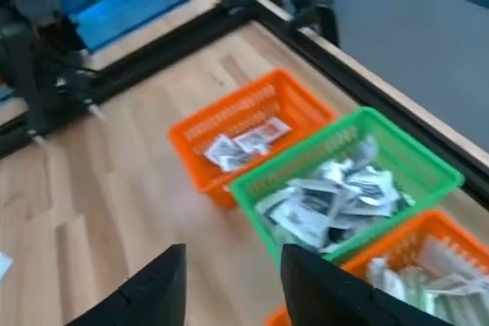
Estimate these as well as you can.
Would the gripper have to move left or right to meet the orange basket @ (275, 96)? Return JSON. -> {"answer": "right"}
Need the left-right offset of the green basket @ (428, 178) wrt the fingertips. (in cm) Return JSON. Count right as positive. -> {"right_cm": 16.7}
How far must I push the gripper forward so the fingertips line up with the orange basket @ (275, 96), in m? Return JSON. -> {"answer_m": 0.342}
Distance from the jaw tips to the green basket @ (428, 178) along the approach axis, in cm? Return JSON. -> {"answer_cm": 17.2}
